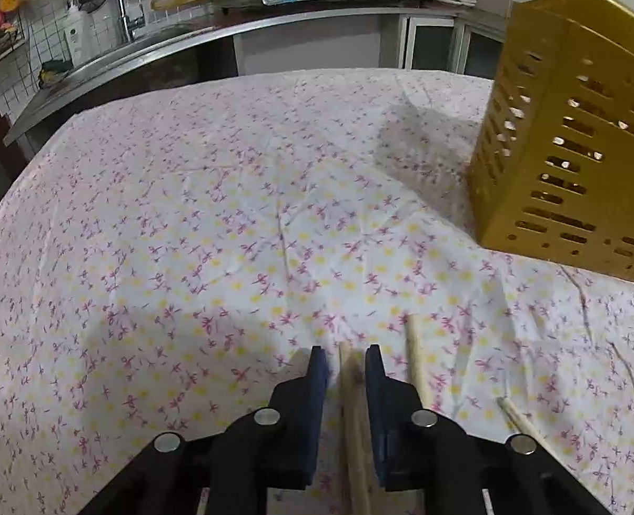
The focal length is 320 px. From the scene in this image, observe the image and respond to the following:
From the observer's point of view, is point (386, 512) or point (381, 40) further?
point (381, 40)

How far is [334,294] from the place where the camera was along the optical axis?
0.476 feet

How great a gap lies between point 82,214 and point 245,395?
186 mm

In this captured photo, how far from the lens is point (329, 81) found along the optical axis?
0.306 metres

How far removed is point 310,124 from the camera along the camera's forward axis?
24.2 centimetres

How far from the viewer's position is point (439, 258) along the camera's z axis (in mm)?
155

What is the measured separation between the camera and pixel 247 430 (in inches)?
2.85

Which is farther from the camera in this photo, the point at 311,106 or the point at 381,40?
the point at 381,40

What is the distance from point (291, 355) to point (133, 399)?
74mm

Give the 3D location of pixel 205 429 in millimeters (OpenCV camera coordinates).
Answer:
(-45, 66, 109)

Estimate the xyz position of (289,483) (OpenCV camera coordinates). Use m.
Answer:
(-0.008, 0.053, 0.063)

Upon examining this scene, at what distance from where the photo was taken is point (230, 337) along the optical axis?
0.133 m

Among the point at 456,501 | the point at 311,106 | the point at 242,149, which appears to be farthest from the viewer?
the point at 311,106

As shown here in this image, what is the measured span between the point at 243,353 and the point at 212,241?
67mm

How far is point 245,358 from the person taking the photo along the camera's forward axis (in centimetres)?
12.8

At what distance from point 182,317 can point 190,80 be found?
0.854 meters

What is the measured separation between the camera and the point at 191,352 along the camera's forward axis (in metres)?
0.129

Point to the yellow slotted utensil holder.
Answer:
(592, 173)
